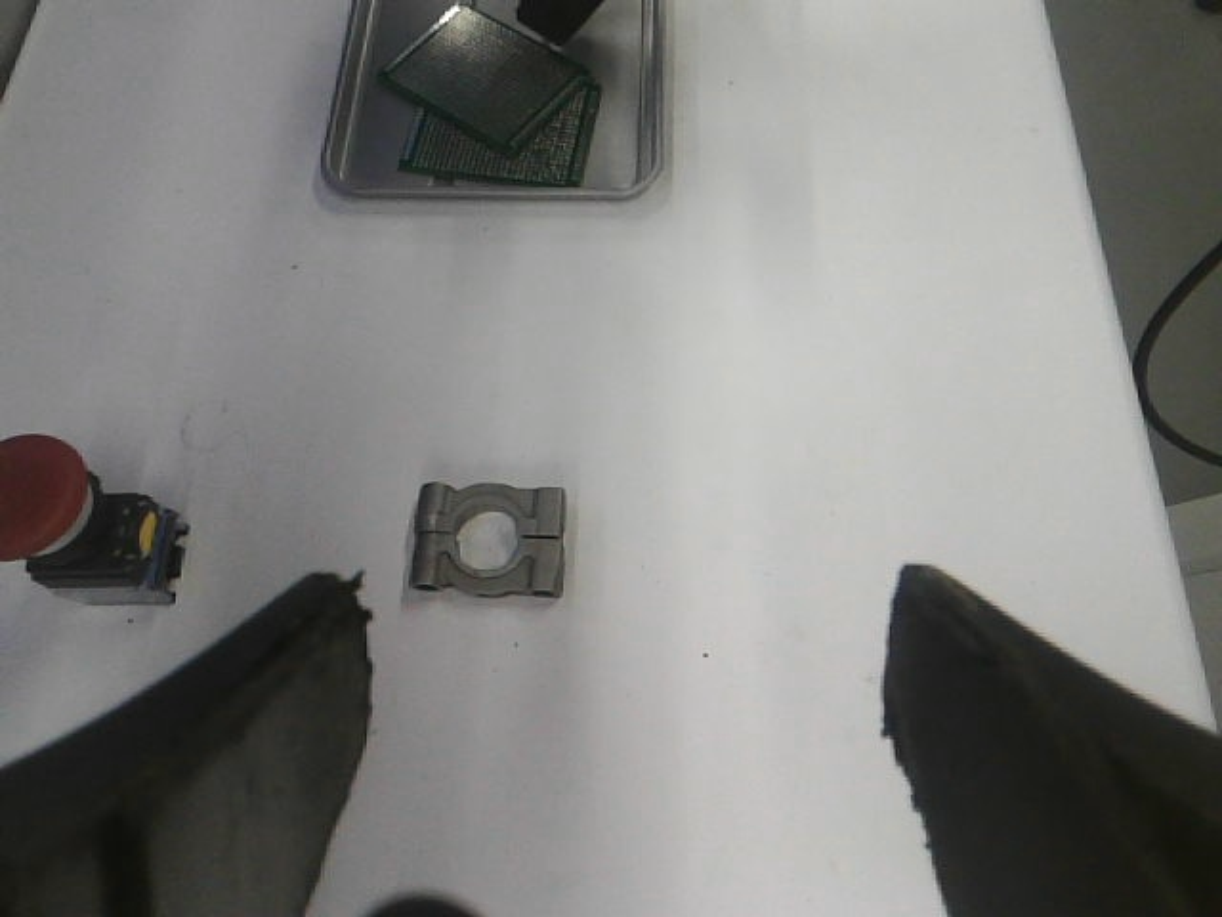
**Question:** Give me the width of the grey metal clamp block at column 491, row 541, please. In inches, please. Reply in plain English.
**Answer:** The breadth of the grey metal clamp block at column 491, row 541 is about 2.0in.

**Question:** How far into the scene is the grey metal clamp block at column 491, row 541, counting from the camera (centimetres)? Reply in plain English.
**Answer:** Relative to the camera, the grey metal clamp block at column 491, row 541 sits at a depth of 33.8cm.

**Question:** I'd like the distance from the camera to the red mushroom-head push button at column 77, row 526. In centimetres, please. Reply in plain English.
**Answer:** From the viewpoint of this photo, the red mushroom-head push button at column 77, row 526 is 28.2cm away.

